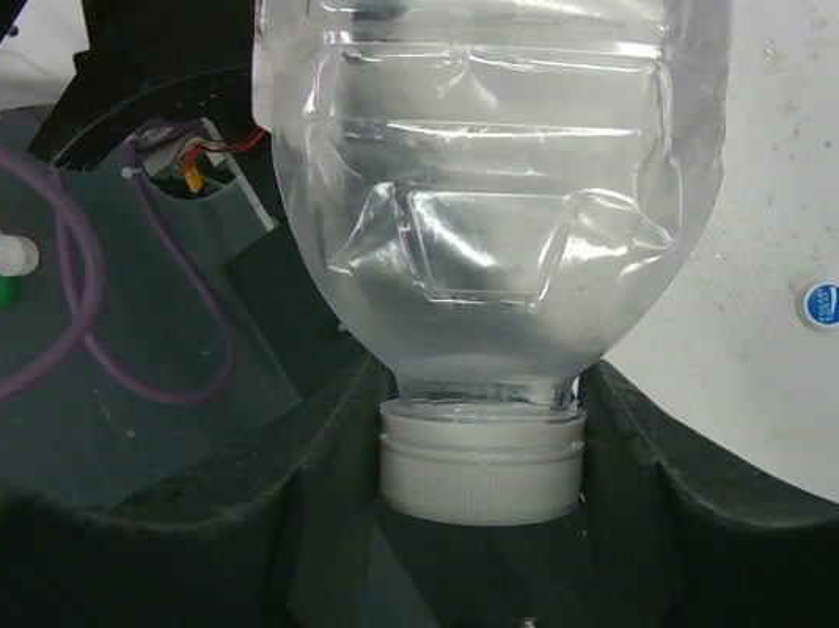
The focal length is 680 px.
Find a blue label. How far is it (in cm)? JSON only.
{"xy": [830, 300], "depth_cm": 41.7}
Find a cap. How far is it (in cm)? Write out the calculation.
Position in the image: (483, 468)
Endpoints: (381, 460), (580, 470)
Apparent size = √((580 − 381)² + (470 − 460)²) = 199 px
True size ≈ 3.4 cm
Distance from the camera = focal length × true size / apparent size = 680 × 3.4 / 199 = 11.6 cm
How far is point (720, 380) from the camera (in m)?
0.444
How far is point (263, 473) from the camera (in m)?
0.079
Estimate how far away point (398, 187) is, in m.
0.103
